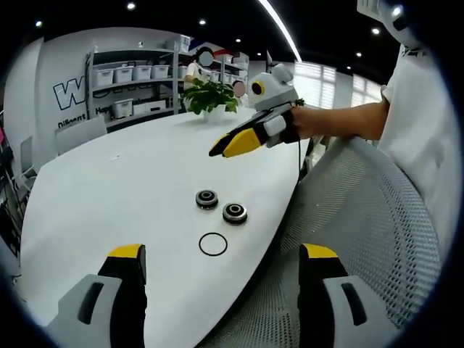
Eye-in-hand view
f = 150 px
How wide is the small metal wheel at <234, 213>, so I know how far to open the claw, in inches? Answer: Somewhere near 1.6 in.
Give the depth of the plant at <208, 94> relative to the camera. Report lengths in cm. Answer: It's about 82.3 cm away.
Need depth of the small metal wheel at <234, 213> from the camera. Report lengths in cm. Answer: 25.4 cm or so.
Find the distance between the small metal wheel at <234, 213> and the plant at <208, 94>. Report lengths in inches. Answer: Close to 31.6 in.
